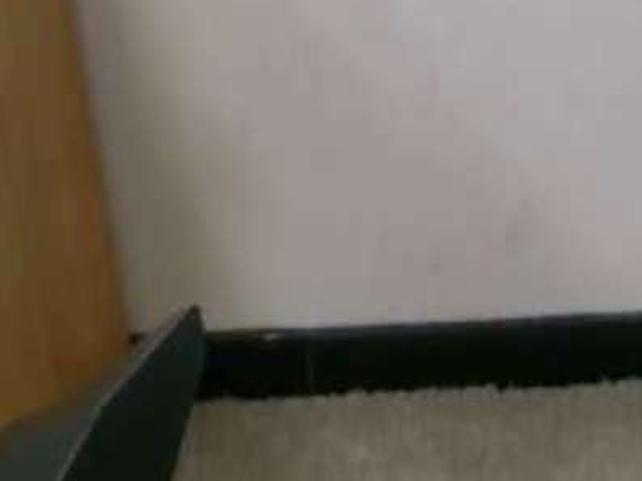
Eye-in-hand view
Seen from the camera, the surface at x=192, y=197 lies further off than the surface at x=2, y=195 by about 13.2 centimeters.
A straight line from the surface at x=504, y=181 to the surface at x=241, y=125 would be 21.4 centimeters long.
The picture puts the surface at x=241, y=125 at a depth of 64.7 centimeters.
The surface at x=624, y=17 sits 56.5 centimeters from the camera.
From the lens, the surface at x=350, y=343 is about 70.3 centimeters away.
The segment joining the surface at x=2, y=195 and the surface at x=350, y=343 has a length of 29.1 centimeters.
